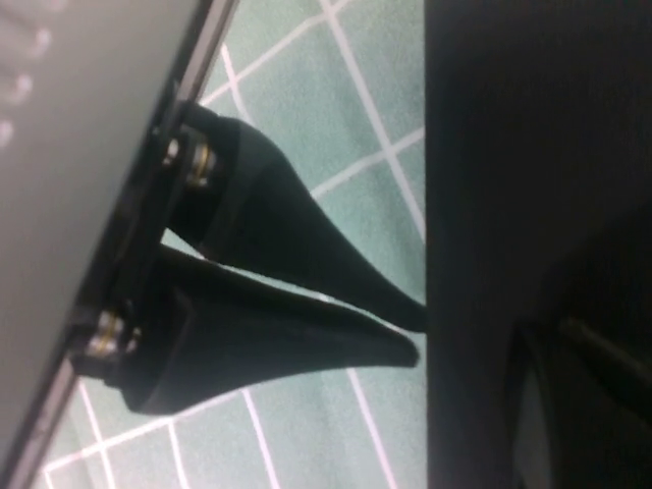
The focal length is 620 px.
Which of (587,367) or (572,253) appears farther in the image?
(572,253)

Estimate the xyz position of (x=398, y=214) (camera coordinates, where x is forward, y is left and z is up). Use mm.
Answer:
(176, -21, 12)

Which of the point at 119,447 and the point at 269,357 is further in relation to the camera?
the point at 119,447

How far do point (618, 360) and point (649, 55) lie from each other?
6.8 centimetres

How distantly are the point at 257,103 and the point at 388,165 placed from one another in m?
0.051

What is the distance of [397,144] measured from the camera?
0.576ft

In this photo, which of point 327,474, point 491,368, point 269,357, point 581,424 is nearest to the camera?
point 581,424

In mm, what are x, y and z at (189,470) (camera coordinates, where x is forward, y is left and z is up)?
(218, 47, -75)

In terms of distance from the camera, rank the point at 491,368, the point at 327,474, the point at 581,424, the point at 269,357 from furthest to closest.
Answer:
the point at 327,474 → the point at 491,368 → the point at 269,357 → the point at 581,424

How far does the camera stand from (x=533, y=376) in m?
0.103

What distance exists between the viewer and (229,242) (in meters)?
0.106

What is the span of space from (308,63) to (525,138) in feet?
0.252

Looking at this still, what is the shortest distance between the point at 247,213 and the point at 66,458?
197 millimetres

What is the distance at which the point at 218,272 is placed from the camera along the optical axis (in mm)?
109

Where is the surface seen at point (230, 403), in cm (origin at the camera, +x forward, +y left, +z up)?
(20.8, 3.1, -4.9)

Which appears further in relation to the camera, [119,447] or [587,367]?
[119,447]

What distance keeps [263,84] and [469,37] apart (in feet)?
0.247

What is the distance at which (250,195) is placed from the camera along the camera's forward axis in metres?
0.104

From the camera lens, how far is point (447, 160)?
14.7cm

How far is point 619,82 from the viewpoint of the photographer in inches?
5.15

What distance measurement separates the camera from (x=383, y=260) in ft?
0.584

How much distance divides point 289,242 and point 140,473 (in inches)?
6.36

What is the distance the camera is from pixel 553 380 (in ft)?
0.300
